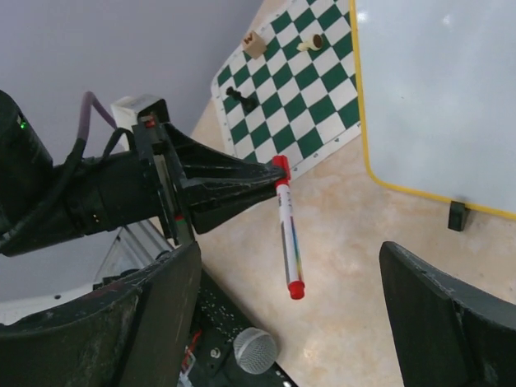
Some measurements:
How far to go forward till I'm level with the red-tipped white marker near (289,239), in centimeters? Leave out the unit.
5.5
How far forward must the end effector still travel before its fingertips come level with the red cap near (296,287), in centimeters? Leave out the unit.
1.8
